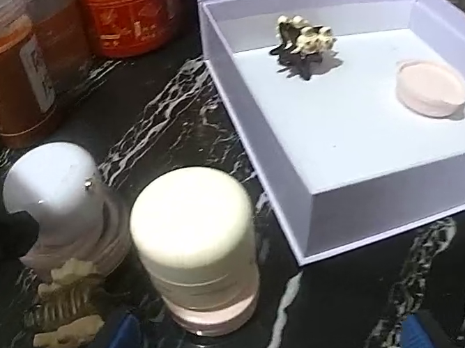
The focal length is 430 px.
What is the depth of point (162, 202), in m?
0.181
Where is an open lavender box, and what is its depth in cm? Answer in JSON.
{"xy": [420, 200], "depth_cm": 23.8}
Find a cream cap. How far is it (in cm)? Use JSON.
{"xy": [197, 242], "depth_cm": 16.8}
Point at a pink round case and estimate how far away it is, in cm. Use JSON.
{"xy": [434, 89], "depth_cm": 31.3}
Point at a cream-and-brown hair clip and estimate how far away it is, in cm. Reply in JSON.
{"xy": [68, 305], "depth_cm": 18.2}
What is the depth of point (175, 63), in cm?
37.1
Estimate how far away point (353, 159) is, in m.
0.292
